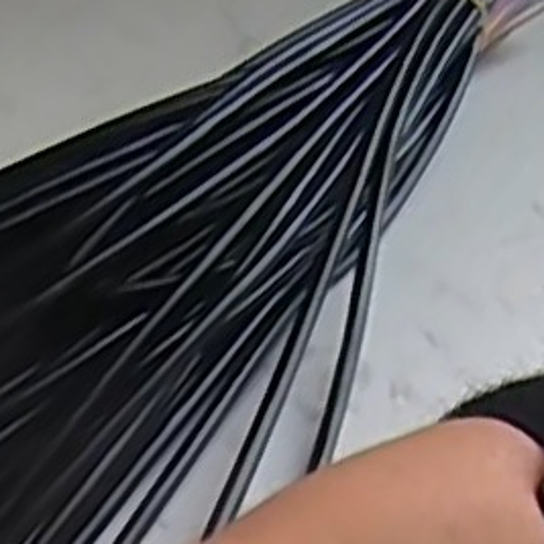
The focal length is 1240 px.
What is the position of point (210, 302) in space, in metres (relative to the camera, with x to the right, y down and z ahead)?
(-0.015, 0.008, 0.316)

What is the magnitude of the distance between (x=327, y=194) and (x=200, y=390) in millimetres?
71

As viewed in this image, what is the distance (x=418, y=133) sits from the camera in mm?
373

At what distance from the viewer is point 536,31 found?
0.447 m

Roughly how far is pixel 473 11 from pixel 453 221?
83mm

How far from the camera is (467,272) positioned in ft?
1.183

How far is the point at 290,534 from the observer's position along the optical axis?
18.0 centimetres

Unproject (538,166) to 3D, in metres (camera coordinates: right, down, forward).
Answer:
(0.085, -0.034, 0.394)

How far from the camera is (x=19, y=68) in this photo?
16.83 inches

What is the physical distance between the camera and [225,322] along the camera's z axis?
0.315m

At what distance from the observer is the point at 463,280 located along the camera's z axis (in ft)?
1.173

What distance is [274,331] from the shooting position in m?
0.311

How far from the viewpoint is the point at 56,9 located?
0.458 m

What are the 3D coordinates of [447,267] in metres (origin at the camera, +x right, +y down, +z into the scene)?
(0.051, -0.001, 0.360)
